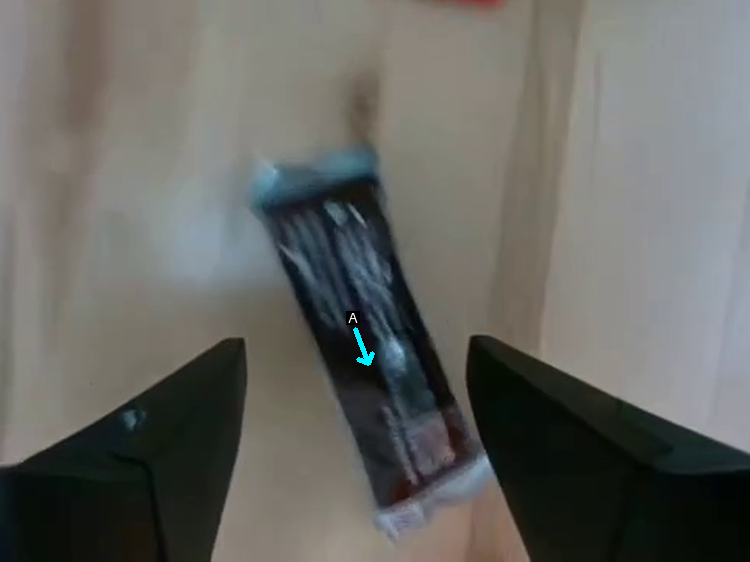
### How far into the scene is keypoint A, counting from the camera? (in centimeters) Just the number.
11.4

